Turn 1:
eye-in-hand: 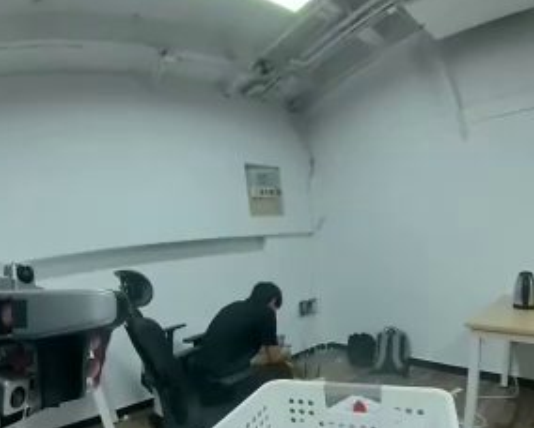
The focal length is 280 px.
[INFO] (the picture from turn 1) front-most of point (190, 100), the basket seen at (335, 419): the basket seen at (335, 419)
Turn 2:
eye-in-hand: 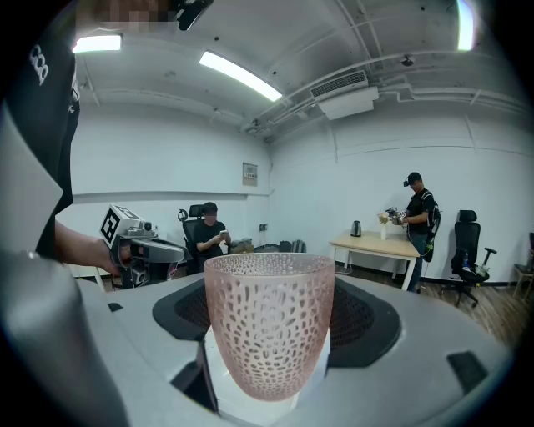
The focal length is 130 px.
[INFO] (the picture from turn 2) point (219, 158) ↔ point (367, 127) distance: 298 cm
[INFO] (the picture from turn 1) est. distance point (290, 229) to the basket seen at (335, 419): 295 cm
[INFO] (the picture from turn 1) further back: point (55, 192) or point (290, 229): point (290, 229)
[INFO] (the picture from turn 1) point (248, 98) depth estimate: 335 cm
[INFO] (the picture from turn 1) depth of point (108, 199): 234 cm
